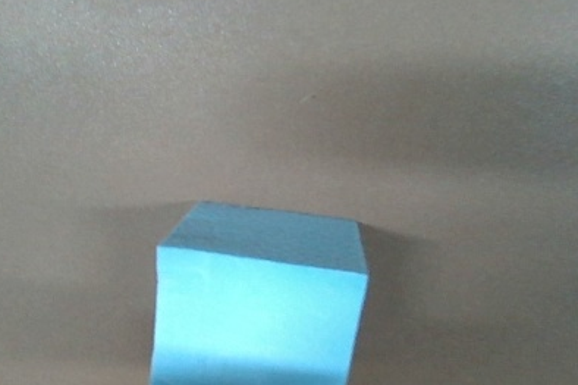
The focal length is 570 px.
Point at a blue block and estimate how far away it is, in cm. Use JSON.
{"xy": [261, 290], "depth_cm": 15.1}
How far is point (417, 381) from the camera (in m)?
0.221
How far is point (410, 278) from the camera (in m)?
0.208
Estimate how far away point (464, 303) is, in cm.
20.9
